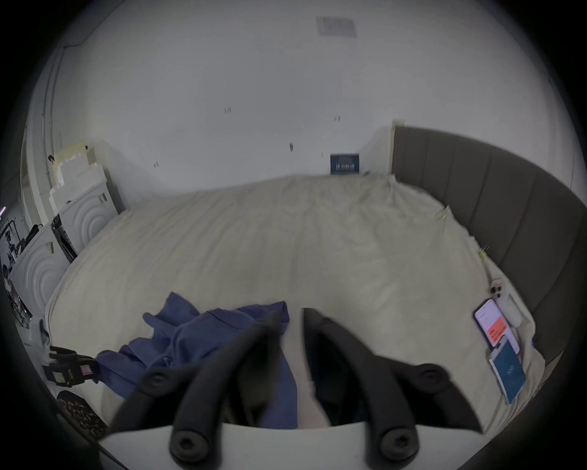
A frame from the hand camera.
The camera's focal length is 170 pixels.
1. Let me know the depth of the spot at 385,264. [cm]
34.0 centimetres
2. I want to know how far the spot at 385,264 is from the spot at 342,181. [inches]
22.2 inches
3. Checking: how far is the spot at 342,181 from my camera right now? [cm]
79.9 centimetres
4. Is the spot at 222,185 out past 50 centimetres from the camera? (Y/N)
Y
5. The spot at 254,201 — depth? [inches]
27.6 inches
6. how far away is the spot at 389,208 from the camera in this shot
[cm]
52.4 centimetres
